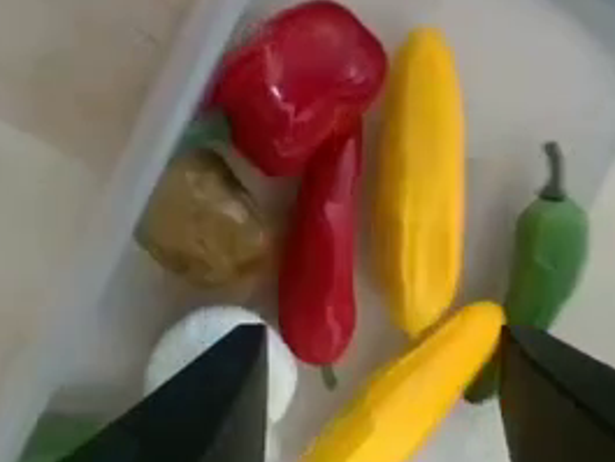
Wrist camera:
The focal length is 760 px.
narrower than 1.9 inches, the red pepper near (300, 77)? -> Yes.
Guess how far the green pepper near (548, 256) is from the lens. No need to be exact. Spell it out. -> Seven inches.
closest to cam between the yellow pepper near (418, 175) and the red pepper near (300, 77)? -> The red pepper.
